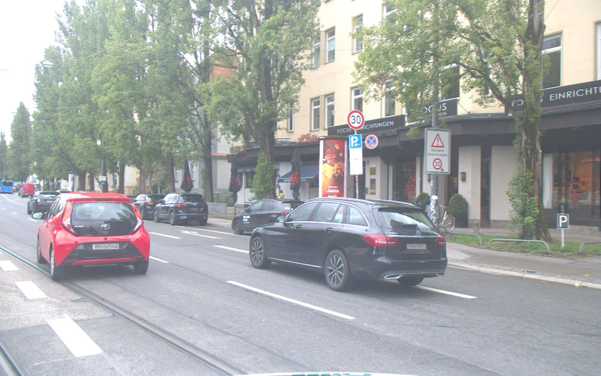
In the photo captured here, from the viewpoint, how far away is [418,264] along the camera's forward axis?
7264mm

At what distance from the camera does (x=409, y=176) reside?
103ft

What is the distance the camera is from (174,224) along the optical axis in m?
25.8

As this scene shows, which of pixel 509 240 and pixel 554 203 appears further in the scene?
pixel 554 203

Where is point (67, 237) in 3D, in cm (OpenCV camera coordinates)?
(-383, 80, 813)

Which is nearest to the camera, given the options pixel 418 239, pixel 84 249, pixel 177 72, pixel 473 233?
pixel 418 239

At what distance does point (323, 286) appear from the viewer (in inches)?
338

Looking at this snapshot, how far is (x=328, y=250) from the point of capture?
853cm

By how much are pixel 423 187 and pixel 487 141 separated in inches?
202

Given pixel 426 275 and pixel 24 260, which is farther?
pixel 24 260

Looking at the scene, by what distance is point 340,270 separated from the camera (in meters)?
8.14

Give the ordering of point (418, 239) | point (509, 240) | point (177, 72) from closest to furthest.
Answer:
point (418, 239) → point (509, 240) → point (177, 72)

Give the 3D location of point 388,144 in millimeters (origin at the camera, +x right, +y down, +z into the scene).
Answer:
(4560, -2099, 27846)

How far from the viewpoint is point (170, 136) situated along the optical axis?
35.0 meters

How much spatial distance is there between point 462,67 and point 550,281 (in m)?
6.39

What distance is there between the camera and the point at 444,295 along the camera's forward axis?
7.93 meters

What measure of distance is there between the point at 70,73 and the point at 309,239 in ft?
253

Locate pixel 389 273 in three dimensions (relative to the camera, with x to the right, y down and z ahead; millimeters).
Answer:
(1181, 1186, 7117)

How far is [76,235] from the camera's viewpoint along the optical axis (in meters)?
8.28

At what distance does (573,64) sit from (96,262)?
1954 cm

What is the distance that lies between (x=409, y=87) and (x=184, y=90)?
22617 millimetres

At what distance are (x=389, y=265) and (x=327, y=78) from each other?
28925 mm

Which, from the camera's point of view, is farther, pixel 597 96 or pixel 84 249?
pixel 597 96
